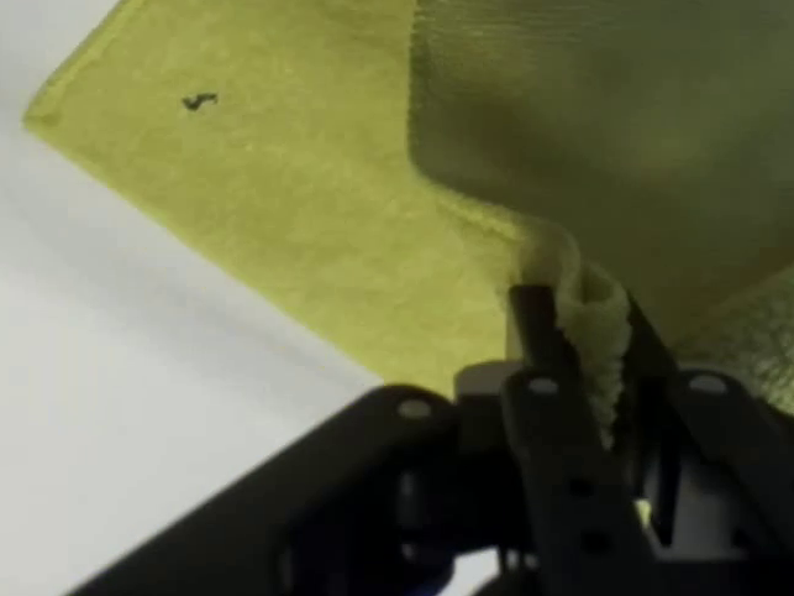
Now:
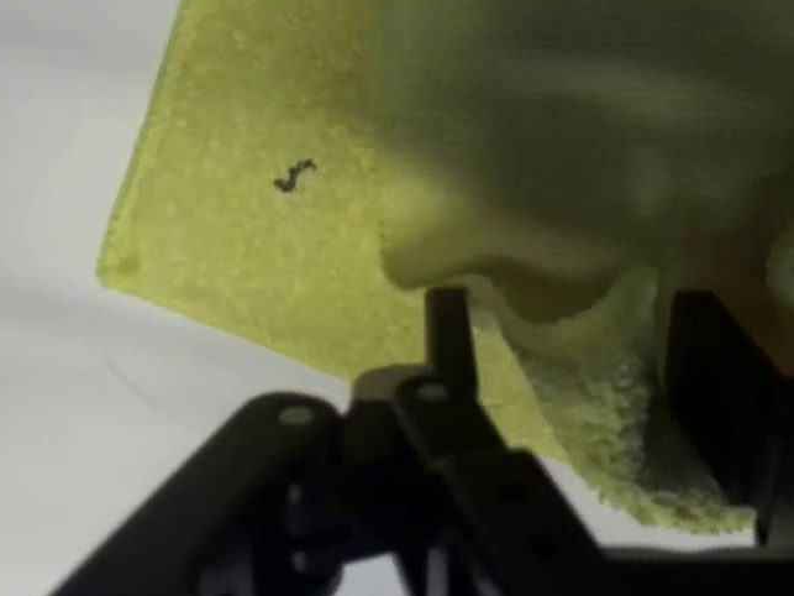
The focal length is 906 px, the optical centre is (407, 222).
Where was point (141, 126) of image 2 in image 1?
[92, 25]
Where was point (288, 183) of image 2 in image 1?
[193, 104]
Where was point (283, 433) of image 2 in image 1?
on the gripper
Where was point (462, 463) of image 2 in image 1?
on the gripper
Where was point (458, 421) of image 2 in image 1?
on the gripper
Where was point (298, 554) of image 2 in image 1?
on the gripper
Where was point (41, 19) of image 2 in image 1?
out of view
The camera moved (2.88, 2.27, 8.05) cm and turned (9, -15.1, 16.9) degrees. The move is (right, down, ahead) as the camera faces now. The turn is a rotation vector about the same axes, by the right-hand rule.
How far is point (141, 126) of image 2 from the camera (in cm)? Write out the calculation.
Same point in image 1: (92, 25)
Lens distortion: small
Without the rotation = (92, 25) rotated by (-9, 15.1, -16.9) degrees = (323, 235)
Shift in x = 323 - 141 = 182 px
Pixels from centre = 323 - 407 = -84 px
Depth = (focal length * move right - pixels from centre * move ahead) / shift = (906 * 2.88 - (-84) * 8.05) / 182 = (2609.28 - (-676.2)) / 182 = 3285.48 / 182 = 18.1 cm
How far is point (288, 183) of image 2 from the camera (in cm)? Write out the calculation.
Same point in image 1: (193, 104)
Lens distortion: small
Without the rotation = (193, 104) rotated by (-9, 15.1, -16.9) degrees = (430, 278)
Shift in x = 430 - 288 = 142 px
Pixels from centre = 430 - 407 = 23 px
Depth = (focal length * move right - pixels from centre * move ahead) / shift = (906 * 2.88 - 23 * 8.05) / 142 = (2609.28 - 185.15) / 142 = 2424.13 / 142 = 17.1 cm
